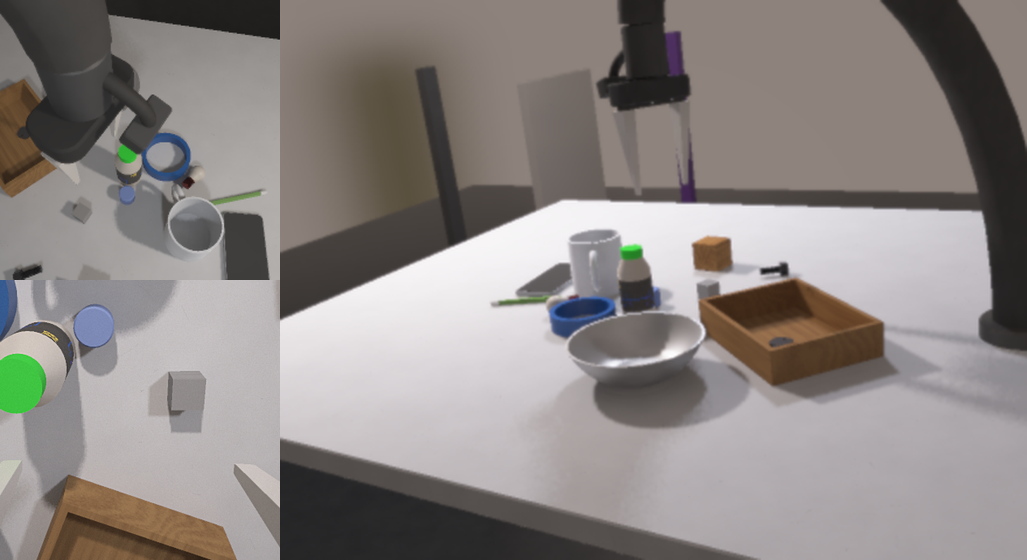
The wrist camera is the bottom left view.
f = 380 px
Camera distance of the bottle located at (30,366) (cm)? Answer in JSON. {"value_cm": 19.0}
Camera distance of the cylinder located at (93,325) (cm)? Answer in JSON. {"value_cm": 25.8}
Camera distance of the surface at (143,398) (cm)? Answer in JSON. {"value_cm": 30.5}
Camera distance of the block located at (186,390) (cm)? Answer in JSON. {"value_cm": 28.1}
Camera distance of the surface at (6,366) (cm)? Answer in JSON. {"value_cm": 18.9}
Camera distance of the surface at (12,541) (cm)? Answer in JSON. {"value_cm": 34.9}
